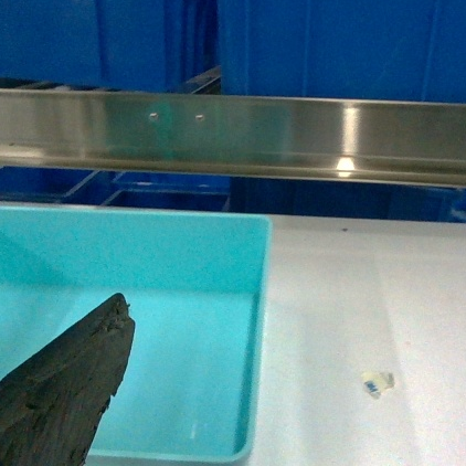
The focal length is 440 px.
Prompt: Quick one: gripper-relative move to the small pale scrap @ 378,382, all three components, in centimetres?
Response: right 8.0 centimeters, down 25.6 centimeters and forward 18.5 centimeters

